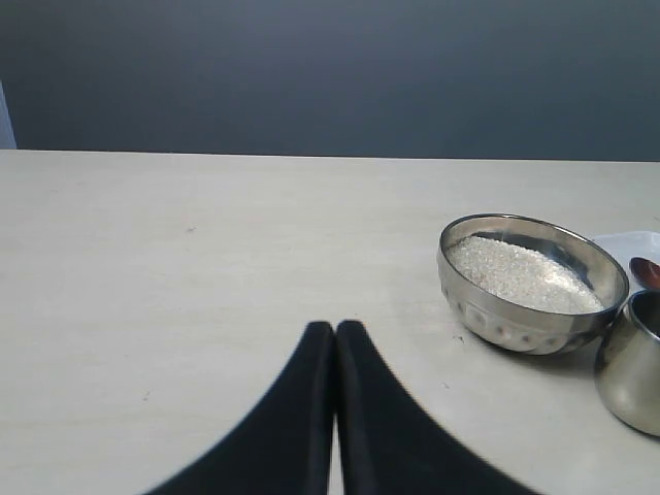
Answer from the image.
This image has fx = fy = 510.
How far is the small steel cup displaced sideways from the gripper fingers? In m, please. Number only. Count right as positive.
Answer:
0.200
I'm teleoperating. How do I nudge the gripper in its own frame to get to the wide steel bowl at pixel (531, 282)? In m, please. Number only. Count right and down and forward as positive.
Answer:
[0.176, 0.131, 0.299]
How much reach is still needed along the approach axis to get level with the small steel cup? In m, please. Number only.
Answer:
0.185
